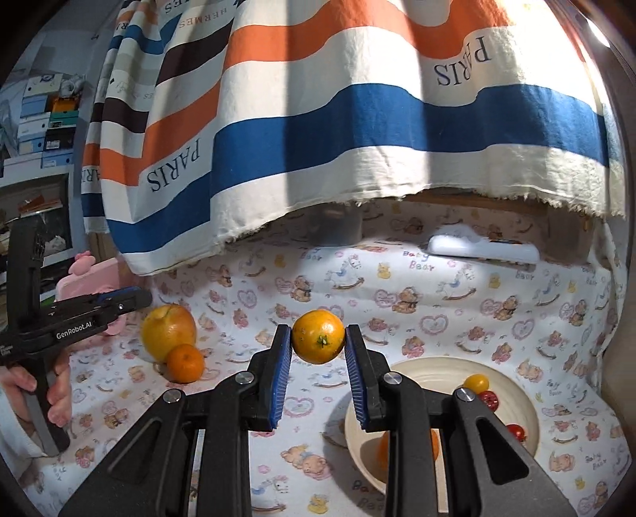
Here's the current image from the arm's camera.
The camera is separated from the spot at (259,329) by 14 inches.
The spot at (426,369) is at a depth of 10 inches.
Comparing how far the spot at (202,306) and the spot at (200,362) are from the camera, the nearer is the spot at (200,362).
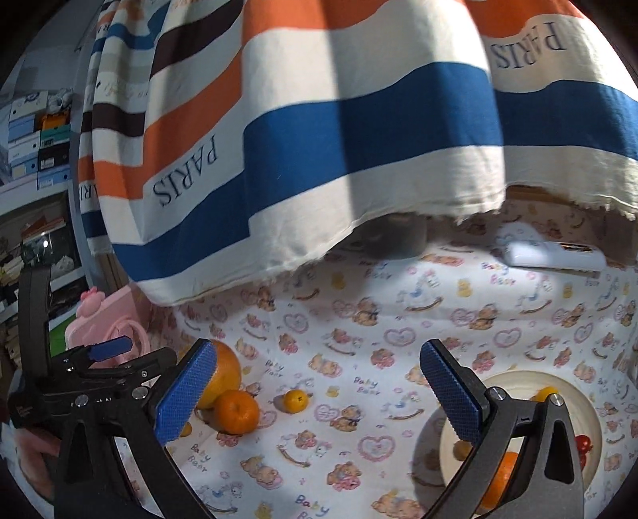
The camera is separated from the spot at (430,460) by 6 inches.
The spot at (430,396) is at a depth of 9 inches.
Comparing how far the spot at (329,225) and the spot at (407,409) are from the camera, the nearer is the spot at (329,225).
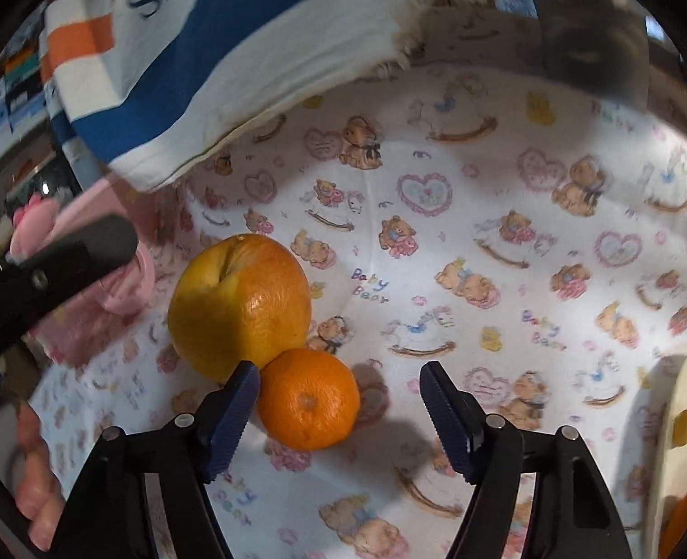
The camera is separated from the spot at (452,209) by 6 inches.
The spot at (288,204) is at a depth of 9 inches.
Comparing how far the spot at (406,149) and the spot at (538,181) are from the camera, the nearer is the spot at (538,181).
